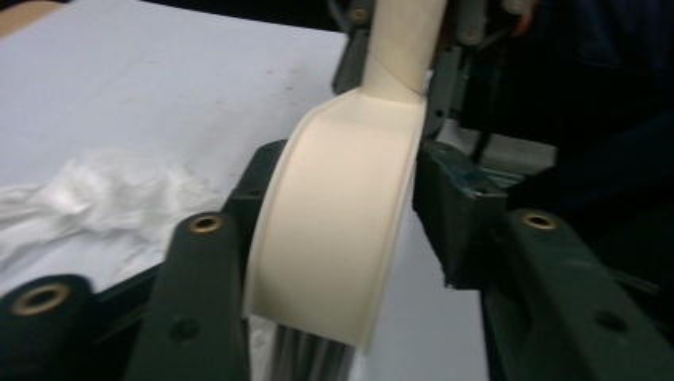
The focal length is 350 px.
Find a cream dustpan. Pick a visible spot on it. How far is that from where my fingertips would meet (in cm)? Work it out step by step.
Where the fingertips would meet: pixel (352, 175), depth ≈ 10.8 cm
Cream dustpan: pixel (328, 219), depth ≈ 8.2 cm
Ahead = object depth - fingertip depth = 8.2 - 10.8 = -2.6 cm
Right of the fingertips ≈ -0.7 cm
Down from the fingertips ≈ 1.2 cm
Total distance = sqrt(ahead^2 + right^2 + down^2) = sqrt((-2.6)^2 + (-0.7)^2 + 1.2^2) = 2.9 cm
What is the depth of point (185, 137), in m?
0.292
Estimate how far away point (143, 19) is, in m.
0.440
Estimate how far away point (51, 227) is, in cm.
21.9
